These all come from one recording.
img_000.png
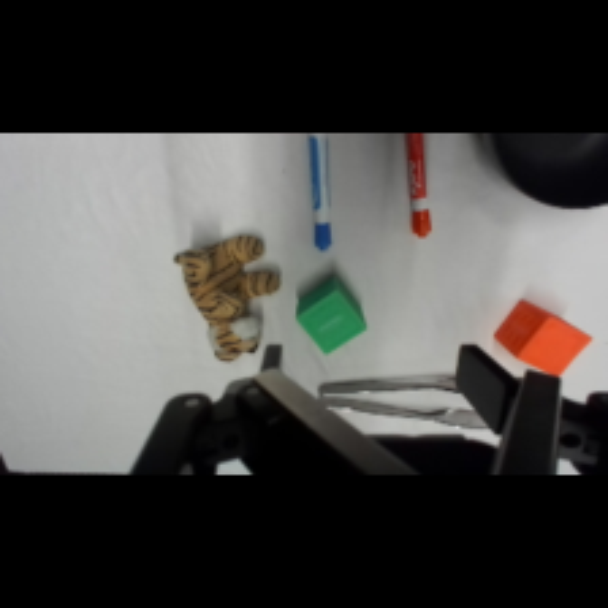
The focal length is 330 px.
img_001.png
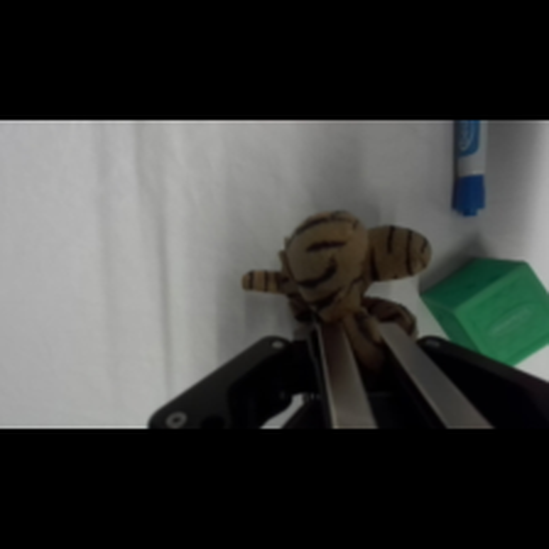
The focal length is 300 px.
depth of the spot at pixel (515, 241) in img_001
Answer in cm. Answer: About 23.0 centimeters
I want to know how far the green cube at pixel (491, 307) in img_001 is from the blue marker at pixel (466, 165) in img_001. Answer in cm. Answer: About 10.3 centimeters
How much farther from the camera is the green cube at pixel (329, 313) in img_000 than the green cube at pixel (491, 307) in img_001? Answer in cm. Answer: 15.0 centimeters
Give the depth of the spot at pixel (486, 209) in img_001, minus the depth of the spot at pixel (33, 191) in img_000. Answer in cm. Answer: -12.6 centimeters
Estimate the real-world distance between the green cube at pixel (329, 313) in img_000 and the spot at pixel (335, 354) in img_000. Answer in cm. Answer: About 9.1 centimeters
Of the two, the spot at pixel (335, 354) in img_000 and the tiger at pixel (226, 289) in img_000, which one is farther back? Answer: The spot at pixel (335, 354) in img_000
